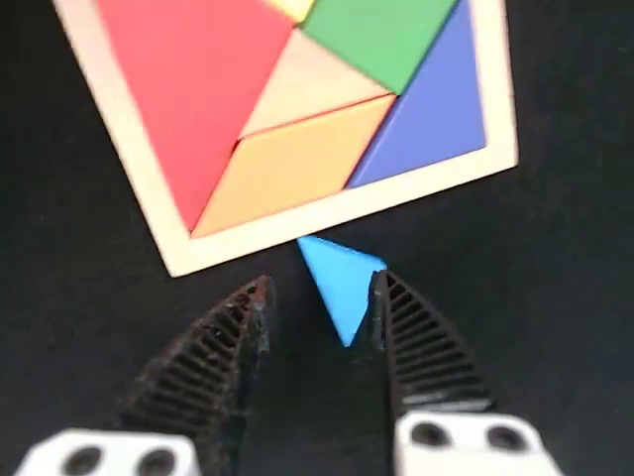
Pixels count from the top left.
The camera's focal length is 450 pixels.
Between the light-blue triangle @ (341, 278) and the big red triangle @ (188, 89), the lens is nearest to the big red triangle.
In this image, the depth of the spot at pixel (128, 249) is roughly 5.8 inches.
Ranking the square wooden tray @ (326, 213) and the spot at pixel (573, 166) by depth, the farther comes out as the spot at pixel (573, 166).
